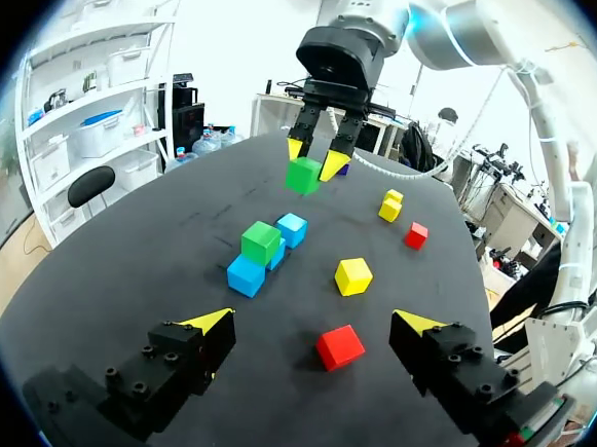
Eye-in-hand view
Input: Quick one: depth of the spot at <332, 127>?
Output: 2997 millimetres
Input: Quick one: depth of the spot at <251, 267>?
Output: 215 millimetres
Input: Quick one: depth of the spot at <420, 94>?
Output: 2268 millimetres
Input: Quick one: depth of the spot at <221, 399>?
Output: 128 millimetres
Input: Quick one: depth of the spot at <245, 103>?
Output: 2436 millimetres
